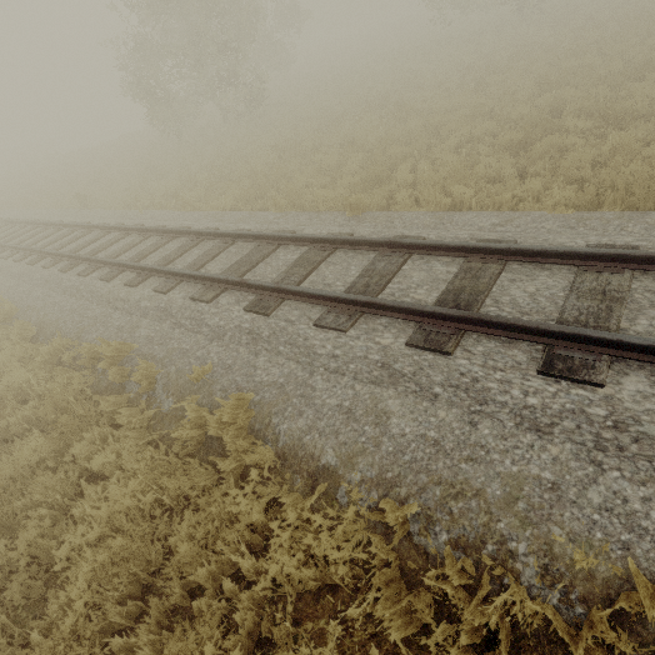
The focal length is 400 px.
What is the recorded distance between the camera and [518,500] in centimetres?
316

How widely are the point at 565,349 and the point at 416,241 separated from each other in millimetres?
2815

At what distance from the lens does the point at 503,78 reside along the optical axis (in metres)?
15.1

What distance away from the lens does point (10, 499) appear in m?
4.95

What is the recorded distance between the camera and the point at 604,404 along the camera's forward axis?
3.50m

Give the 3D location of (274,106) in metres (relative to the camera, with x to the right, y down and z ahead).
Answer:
(-2.96, -12.14, 22.98)

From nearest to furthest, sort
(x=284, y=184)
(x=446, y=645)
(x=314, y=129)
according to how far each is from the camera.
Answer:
(x=446, y=645)
(x=284, y=184)
(x=314, y=129)

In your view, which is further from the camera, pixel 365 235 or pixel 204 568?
pixel 365 235

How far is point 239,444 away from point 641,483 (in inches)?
144

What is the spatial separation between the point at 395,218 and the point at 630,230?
12.2 feet

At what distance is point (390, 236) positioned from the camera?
7049mm

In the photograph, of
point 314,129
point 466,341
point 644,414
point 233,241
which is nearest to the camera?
point 644,414

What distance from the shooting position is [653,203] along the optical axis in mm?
6574

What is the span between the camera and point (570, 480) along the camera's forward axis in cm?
319

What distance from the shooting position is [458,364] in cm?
428

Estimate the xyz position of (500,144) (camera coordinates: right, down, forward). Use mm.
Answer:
(4106, -4311, 9909)

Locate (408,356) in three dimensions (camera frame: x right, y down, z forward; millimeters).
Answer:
(919, 347, 4571)

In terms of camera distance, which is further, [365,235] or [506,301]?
[365,235]

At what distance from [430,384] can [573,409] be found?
4.23 ft

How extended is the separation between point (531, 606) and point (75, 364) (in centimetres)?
752

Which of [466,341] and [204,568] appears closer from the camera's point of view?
[204,568]

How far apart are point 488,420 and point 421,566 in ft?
4.77
